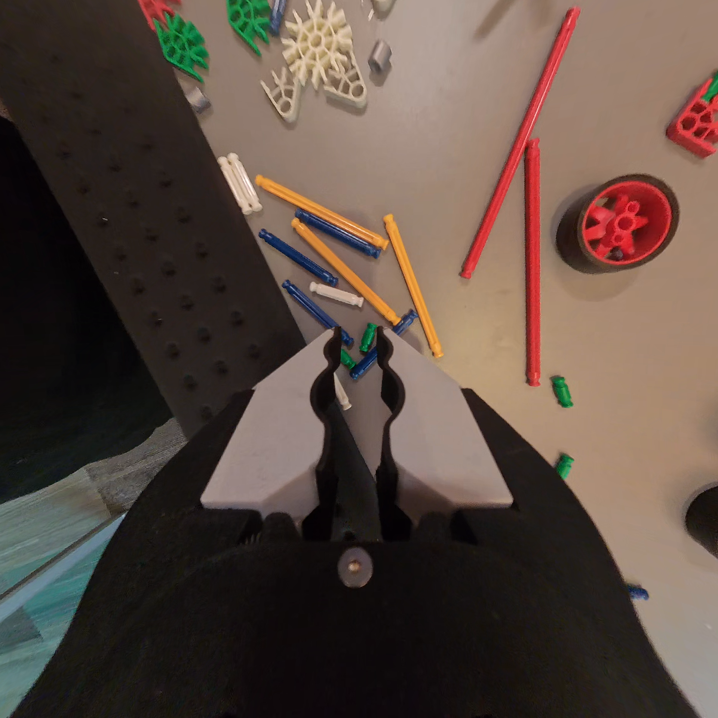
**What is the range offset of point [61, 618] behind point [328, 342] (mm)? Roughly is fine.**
Around 1493 millimetres

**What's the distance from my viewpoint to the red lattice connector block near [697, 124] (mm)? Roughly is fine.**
Around 142 millimetres

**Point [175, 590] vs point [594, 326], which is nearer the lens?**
Point [175, 590]

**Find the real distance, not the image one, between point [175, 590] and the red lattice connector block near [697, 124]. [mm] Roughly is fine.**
Around 257 millimetres

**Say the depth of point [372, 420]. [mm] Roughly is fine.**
Around 195 millimetres

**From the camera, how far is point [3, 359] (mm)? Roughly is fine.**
Around 168 millimetres

